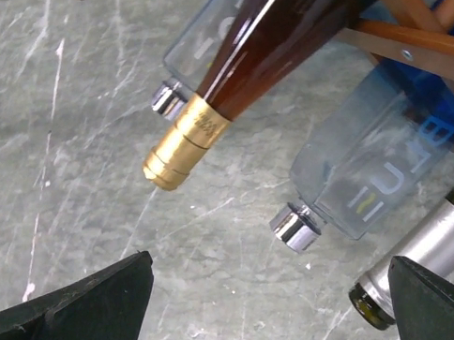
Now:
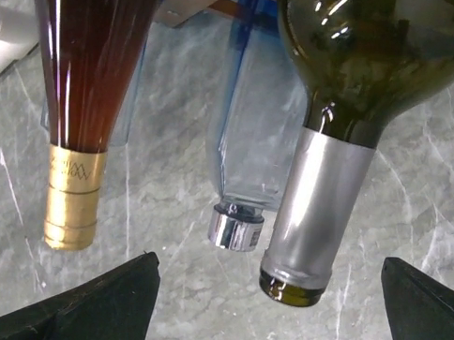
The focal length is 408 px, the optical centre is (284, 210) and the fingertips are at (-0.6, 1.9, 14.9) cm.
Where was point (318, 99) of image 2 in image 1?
out of view
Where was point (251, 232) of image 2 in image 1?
[310, 239]
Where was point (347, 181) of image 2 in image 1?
out of view
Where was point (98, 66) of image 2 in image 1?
[260, 65]
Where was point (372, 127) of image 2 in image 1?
out of view
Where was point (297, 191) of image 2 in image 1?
[421, 241]
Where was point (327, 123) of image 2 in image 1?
out of view
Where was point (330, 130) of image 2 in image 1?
out of view
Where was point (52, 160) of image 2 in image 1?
[187, 103]
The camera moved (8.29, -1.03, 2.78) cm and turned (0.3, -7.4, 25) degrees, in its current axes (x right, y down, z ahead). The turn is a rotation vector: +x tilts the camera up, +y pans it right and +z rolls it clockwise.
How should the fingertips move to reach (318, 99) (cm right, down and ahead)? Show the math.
Same point in image 1: out of view, so can't triangulate
Depth by eye ≈ 14.3 cm
Right of the camera = (x - centre x) × depth / focal length = (318 - 284) × 14.3 / 408 = 1.2 cm
Down from the camera = (y - centre y) × depth / focal length = (99 - 210) × 14.3 / 408 = -3.9 cm
Offset = (right, down, depth) - fingertips = (1.2, -3.9, 14.3) - (-0.6, 1.9, 14.9) = (1.8, -5.8, -0.6) cm
Between the fingers? no
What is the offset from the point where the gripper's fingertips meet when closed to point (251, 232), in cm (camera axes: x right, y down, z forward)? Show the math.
Same point in image 1: (310, 239)
Lens distortion: small
Without the rotation = (310, 239) rotated by (-0.3, 7.4, -25) degrees = (373, 216)
Disparity in x = 373 - 251 = 122 px
Pixels from centre = 373 - 284 = 89 px
Depth = (focal length × move right - pixels from centre × move ahead) / disparity = (408 × 8.29 - 89 × 2.78) / 122 = (3382.32 - 247.42) / 122 = 3134.9 / 122 = 25.7 cm
Right of the camera = (x - centre x) × depth / focal length = (251 - 284) × 25.7 / 408 = -2.1 cm
Down from the camera = (y - centre y) × depth / focal length = (232 - 210) × 25.7 / 408 = 1.4 cm
Offset = (right, down, depth) - fingertips = (-2.1, 1.4, 25.7) - (-0.6, 1.9, 14.9) = (-1.5, -0.5, 10.8) cm
Between the fingers? no
